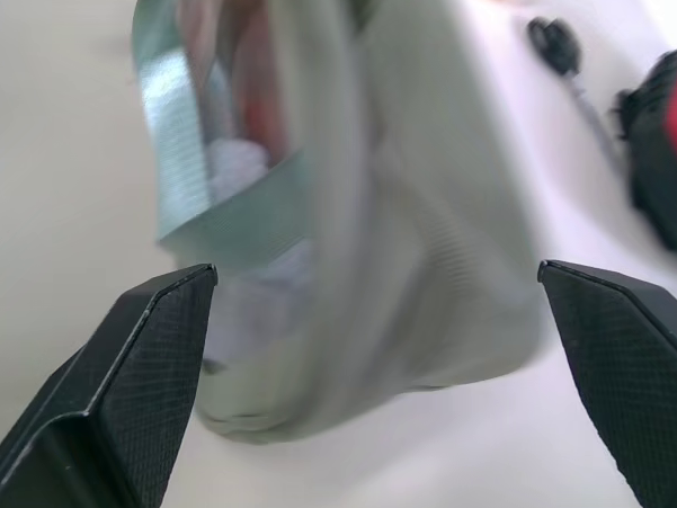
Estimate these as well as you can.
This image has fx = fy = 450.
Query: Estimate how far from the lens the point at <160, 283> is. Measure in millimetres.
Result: I'd say 82 mm.
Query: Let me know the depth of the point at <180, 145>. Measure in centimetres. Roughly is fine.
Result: Roughly 17 cm from the viewpoint.
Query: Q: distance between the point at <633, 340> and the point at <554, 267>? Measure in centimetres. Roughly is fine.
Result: It comes to 3 cm.
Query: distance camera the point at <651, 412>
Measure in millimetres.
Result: Close to 67 mm.
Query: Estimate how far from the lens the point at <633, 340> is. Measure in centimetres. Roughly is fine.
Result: Estimated at 7 cm.
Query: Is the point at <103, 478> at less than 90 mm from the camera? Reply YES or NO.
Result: YES
